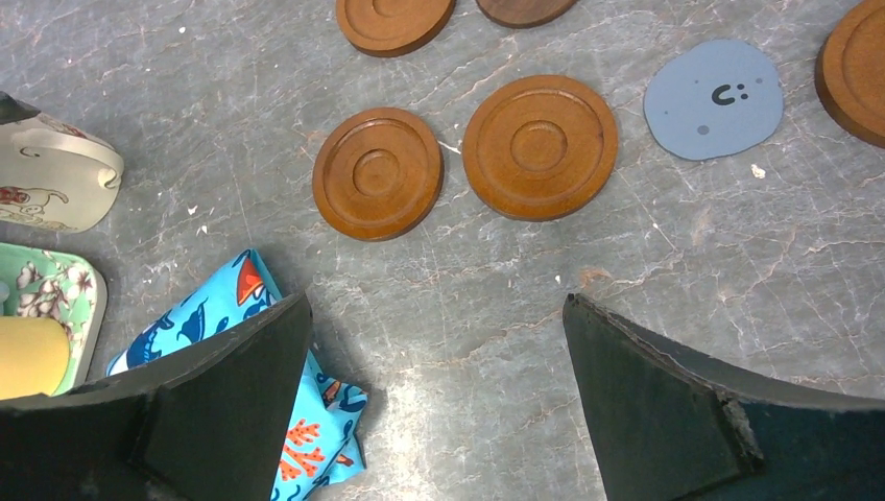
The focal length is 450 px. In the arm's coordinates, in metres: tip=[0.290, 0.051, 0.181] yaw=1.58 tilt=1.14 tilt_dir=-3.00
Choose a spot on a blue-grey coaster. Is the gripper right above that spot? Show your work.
Blue-grey coaster: pixel (714, 96)
Spot straight below the gripper: (508, 331)
Gap right in the image ≈ 0.145 m
Gap up in the image ≈ 0.153 m
Image right, in the arm's axes = (cos(yaw), sin(yaw)) = (cos(1.58), sin(1.58)) = (-0.009, 1.000)
Image up, in the arm's axes = (-sin(yaw), cos(yaw)) = (-1.000, -0.009)
Move = gap right × image right + gap up × image up = 0.145 × (-0.009, 1.000) + 0.153 × (-1.000, -0.009) = (-0.154, 0.144) m
Goal = tip + move = (0.290, 0.051) + (-0.154, 0.144) = (0.136, 0.195) m
Length of the move = √((-0.154)² + 0.144²) = 0.211 m
Lined up (within 0.02 m)? 0.211 ≥ 0.02, so no
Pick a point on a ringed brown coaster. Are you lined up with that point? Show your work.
Ringed brown coaster: pixel (388, 26)
Spot straight below the gripper: (508, 331)
Gap right in the image ≈ -0.091 m
Gap up in the image ≈ 0.256 m
Image right, in the arm's axes = (cos(yaw), sin(yaw)) = (cos(1.58), sin(1.58)) = (-0.009, 1.000)
Image up, in the arm's axes = (-sin(yaw), cos(yaw)) = (-1.000, -0.009)
Move = gap right × image right + gap up × image up = -0.091 × (-0.009, 1.000) + 0.256 × (-1.000, -0.009) = (-0.255, -0.093) m
Goal = tip + move = (0.290, 0.051) + (-0.255, -0.093) = (0.035, -0.042) m
Length of the move = √((-0.255)² + (-0.093)²) = 0.271 m
Lined up (within 0.02 m)? 0.271 ≥ 0.02, so no
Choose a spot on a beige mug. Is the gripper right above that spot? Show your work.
Beige mug: pixel (60, 164)
Spot straight below the gripper: (508, 331)
Gap right in the image ≈ -0.369 m
Gap up in the image ≈ 0.143 m
Image right, in the arm's axes = (cos(yaw), sin(yaw)) = (cos(1.58), sin(1.58)) = (-0.009, 1.000)
Image up, in the arm's axes = (-sin(yaw), cos(yaw)) = (-1.000, -0.009)
Move = gap right × image right + gap up × image up = -0.369 × (-0.009, 1.000) + 0.143 × (-1.000, -0.009) = (-0.140, -0.370) m
Goal = tip + move = (0.290, 0.051) + (-0.140, -0.370) = (0.150, -0.319) m
Length of the move = √((-0.140)² + (-0.370)²) = 0.396 m
Lined up (within 0.02 m)? 0.396 ≥ 0.02, so no
